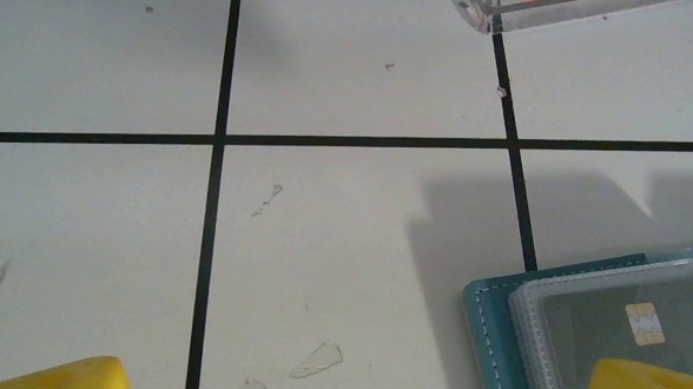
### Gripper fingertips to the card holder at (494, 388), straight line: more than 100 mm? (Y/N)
N

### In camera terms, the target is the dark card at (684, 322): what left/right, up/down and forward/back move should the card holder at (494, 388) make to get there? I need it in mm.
right: 55, up: 16, forward: 5

